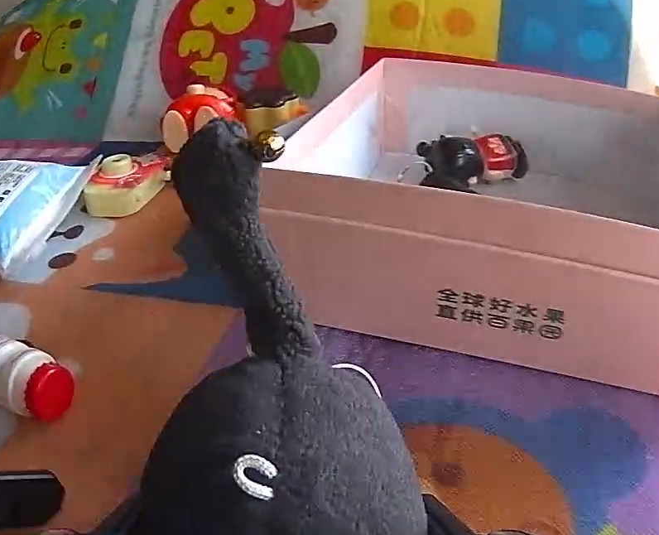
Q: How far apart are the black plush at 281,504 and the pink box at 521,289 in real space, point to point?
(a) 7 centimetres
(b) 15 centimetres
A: (b) 15 centimetres
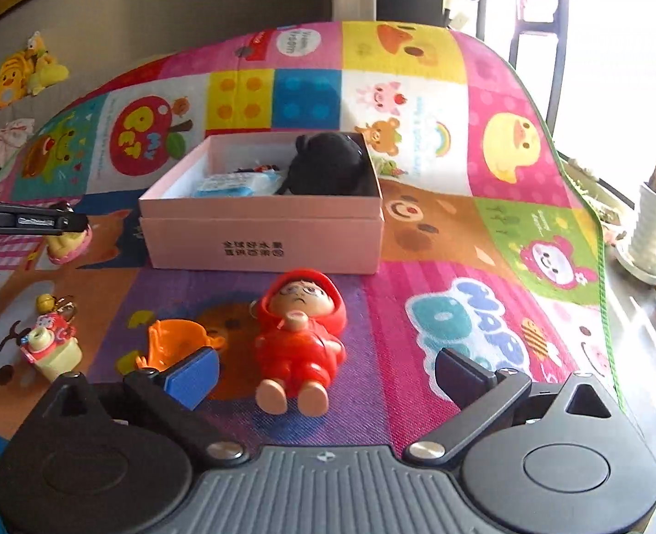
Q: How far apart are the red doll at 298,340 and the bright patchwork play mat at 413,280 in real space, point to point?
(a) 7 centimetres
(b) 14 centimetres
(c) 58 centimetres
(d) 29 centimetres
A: (b) 14 centimetres
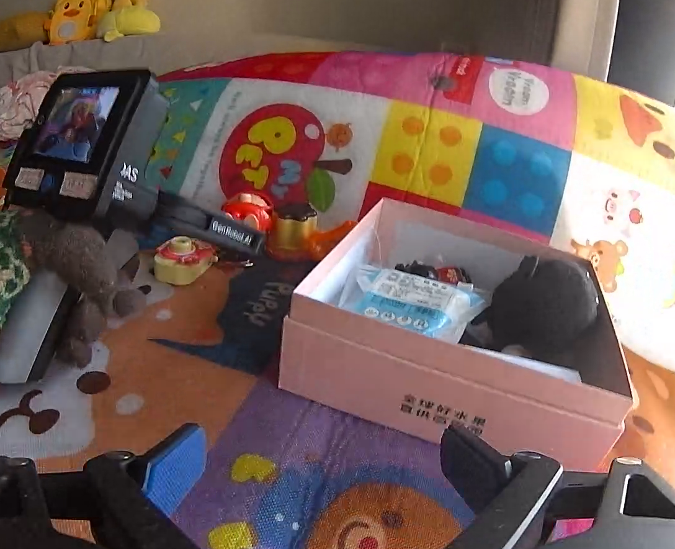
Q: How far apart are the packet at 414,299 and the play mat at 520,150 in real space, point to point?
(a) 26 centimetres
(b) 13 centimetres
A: (a) 26 centimetres
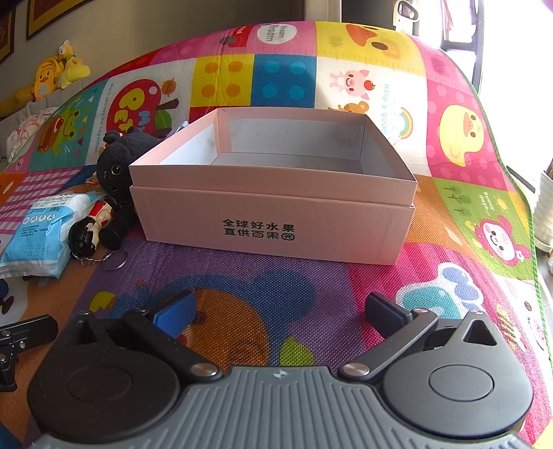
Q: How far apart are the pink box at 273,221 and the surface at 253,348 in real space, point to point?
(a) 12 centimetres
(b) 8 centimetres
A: (b) 8 centimetres
